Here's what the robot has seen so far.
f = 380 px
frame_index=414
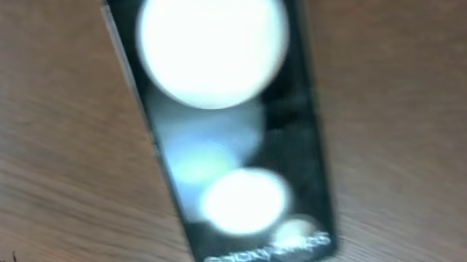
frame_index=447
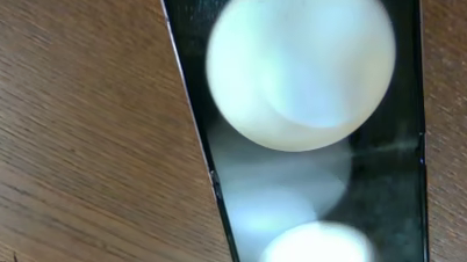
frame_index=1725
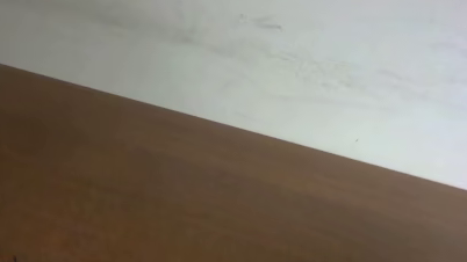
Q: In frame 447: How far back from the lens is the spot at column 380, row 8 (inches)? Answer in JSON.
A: {"answer_in": 4.6}
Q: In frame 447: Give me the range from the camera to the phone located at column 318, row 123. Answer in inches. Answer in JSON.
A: {"answer_in": 5.0}
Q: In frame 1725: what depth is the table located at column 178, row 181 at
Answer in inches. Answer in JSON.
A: {"answer_in": 17.8}
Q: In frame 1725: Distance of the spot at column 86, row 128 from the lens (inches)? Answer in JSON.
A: {"answer_in": 20.5}
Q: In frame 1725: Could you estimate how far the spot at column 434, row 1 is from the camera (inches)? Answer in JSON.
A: {"answer_in": 20.9}
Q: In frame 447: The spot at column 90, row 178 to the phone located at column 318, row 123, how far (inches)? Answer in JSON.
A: {"answer_in": 3.5}
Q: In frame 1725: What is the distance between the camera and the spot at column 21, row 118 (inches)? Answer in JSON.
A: {"answer_in": 19.8}
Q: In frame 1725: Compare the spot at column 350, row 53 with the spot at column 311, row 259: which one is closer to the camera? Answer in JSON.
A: {"answer": "spot at column 311, row 259"}
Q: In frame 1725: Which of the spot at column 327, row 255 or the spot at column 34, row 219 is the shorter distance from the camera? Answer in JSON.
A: {"answer": "spot at column 34, row 219"}
